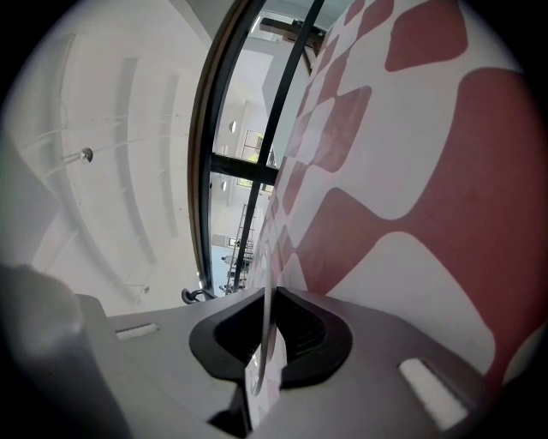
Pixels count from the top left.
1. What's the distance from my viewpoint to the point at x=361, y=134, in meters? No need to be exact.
Measured from the camera, the point at x=361, y=134 is 0.07 m away.
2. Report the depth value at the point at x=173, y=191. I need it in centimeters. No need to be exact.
The z-distance from the camera to the point at x=173, y=191 is 363 cm.
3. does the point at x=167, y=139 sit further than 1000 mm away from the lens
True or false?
True.
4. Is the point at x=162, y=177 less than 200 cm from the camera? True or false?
False.
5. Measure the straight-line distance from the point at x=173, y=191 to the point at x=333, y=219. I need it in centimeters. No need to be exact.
The point at x=333, y=219 lies at a distance from the point at x=173, y=191 of about 502 cm.
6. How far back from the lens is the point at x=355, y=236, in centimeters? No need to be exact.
Along the camera's viewing axis, the point at x=355, y=236 is 7 cm out.
